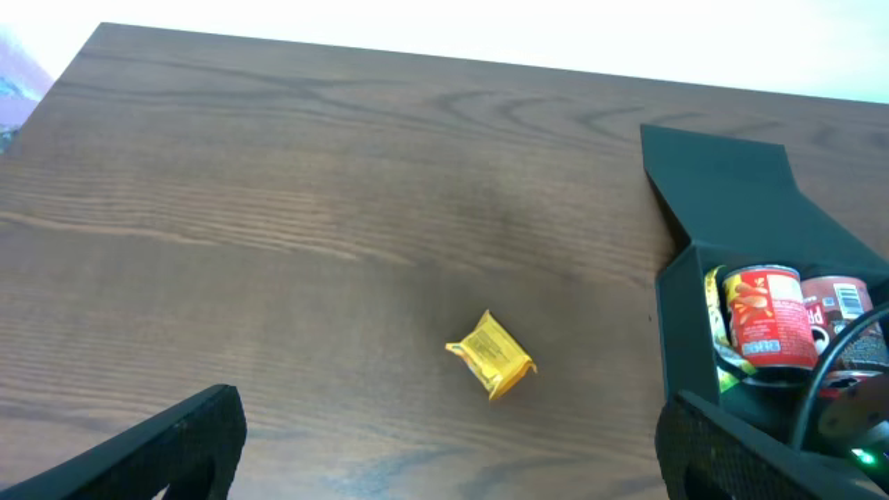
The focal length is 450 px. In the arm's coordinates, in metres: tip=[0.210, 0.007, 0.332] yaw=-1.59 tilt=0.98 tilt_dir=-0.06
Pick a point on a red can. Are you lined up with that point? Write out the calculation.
Red can: pixel (773, 340)
Where the gripper would land if it went straight down: (419, 485)
Gap right in the picture ≈ 0.315 m
Gap up in the picture ≈ 0.116 m
Picture right, in the arm's axes = (cos(yaw), sin(yaw)) = (cos(-1.59), sin(-1.59)) = (-0.019, -1.000)
Picture up, in the arm's axes = (-sin(yaw), cos(yaw)) = (1.000, -0.019)
Move = gap right * picture right + gap up * picture up = 0.315 * (-0.019, -1.000) + 0.116 * (1.000, -0.019) = (0.110, -0.317) m
Goal = tip + move = (0.210, 0.007) + (0.110, -0.317) = (0.320, -0.310) m
Length of the move = sqrt(0.110^2 + (-0.317)^2) = 0.336 m
Lined up (within 0.02 m)? 0.336 >= 0.02, so no
